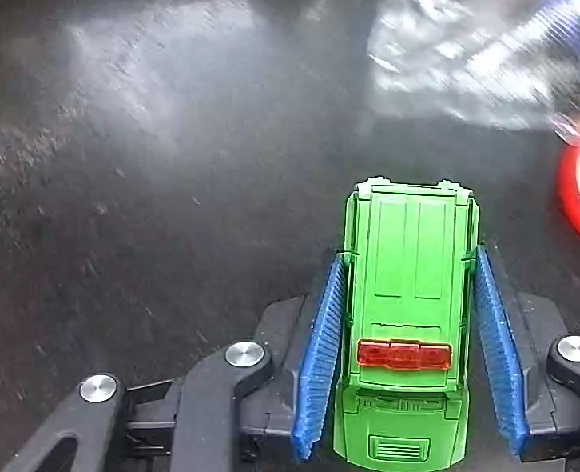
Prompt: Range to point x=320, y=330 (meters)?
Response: 0.094 m.

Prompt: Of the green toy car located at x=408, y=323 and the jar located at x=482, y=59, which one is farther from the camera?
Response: The jar.

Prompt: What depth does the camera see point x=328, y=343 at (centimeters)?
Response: 9.8 cm.

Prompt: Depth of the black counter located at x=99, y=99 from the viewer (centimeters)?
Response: 19.7 cm.

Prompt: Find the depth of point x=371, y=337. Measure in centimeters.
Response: 11.3 cm.

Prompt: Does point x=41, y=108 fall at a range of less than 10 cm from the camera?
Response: No.

